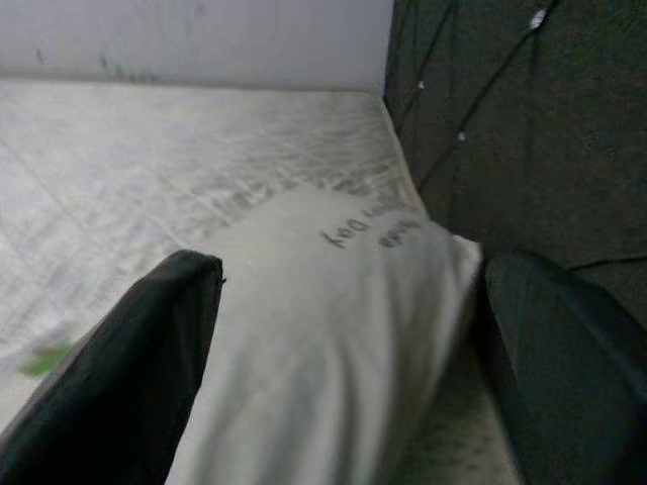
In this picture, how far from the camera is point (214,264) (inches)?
The camera is 3.7 inches from point (214,264).

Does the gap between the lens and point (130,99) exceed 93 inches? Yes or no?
No

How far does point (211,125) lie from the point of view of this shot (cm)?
Its depth is about 100.9 centimetres.

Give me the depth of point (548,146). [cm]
Around 36.4 centimetres.

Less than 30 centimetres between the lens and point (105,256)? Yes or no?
No

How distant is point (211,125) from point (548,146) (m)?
I get 0.822 metres.

